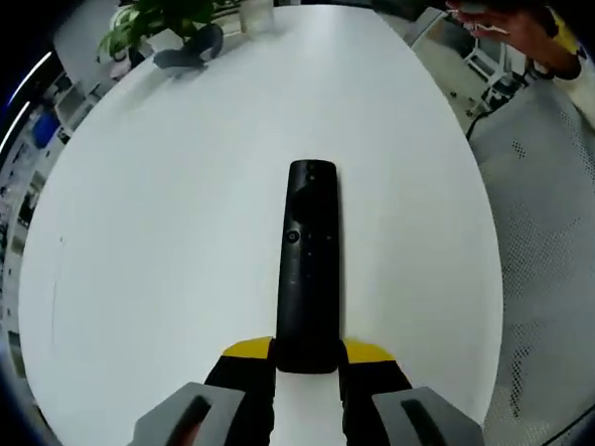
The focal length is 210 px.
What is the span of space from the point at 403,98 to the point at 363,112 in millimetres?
77

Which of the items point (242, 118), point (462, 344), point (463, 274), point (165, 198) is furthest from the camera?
point (242, 118)

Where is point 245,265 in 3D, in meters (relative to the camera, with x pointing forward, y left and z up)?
(0.151, 0.038, -0.031)

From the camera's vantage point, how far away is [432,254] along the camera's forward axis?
0.459ft

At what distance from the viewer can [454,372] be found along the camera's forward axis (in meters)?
0.10

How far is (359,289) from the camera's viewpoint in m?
0.14

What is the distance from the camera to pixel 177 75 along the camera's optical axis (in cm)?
33.6

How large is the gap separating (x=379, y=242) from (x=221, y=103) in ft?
0.85

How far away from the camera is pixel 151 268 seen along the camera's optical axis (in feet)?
0.51

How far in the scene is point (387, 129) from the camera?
0.20m

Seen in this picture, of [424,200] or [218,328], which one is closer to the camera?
[218,328]

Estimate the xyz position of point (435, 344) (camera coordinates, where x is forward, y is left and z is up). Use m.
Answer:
(0.112, -0.099, -0.088)

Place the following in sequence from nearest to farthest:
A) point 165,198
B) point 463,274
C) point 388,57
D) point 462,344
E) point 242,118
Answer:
1. point 462,344
2. point 463,274
3. point 165,198
4. point 242,118
5. point 388,57

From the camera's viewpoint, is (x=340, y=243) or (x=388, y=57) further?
(x=388, y=57)

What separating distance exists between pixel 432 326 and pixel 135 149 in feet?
1.31

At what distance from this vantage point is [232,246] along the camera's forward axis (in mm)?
158

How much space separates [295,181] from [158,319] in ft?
0.52

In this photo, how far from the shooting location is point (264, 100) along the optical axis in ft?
0.77

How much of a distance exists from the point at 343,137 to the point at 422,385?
0.23 m

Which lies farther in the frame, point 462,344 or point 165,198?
point 165,198

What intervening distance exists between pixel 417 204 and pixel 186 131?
270mm

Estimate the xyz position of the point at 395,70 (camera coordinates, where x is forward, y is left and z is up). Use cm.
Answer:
(26.0, -15.7, 25.6)

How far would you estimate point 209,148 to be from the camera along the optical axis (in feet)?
0.67
